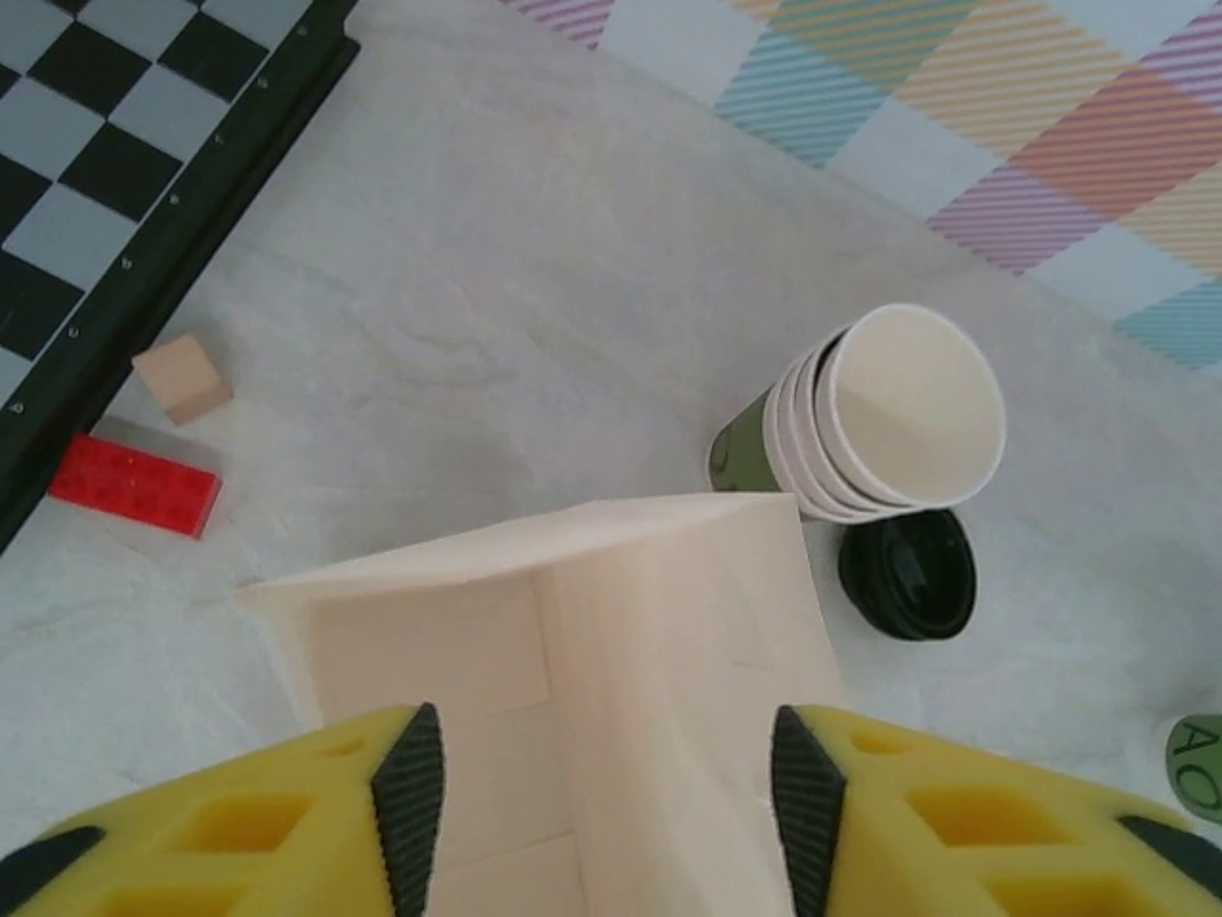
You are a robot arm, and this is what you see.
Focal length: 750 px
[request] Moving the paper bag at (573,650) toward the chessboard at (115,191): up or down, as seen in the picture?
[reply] up
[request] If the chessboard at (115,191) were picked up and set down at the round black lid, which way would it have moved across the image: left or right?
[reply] right
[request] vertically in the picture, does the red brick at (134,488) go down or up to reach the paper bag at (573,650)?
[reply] down
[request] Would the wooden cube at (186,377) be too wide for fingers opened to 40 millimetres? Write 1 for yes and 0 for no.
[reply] 0
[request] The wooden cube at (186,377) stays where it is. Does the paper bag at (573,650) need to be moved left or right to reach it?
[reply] left
